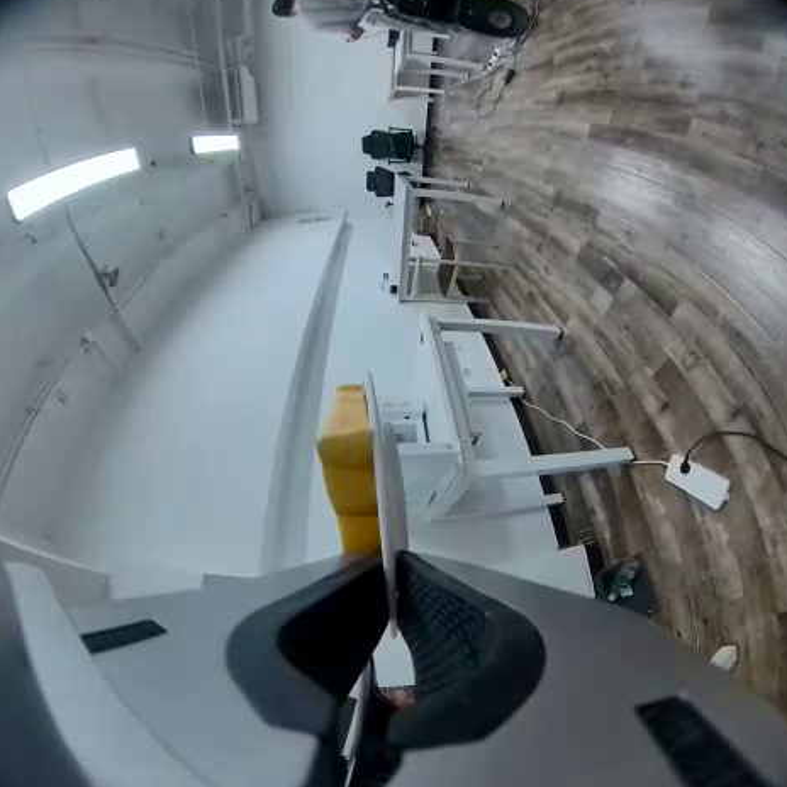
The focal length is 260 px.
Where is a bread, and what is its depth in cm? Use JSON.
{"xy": [346, 470], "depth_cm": 9.6}
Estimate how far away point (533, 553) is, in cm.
106.4
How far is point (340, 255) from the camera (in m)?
2.829
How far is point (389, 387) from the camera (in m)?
1.628
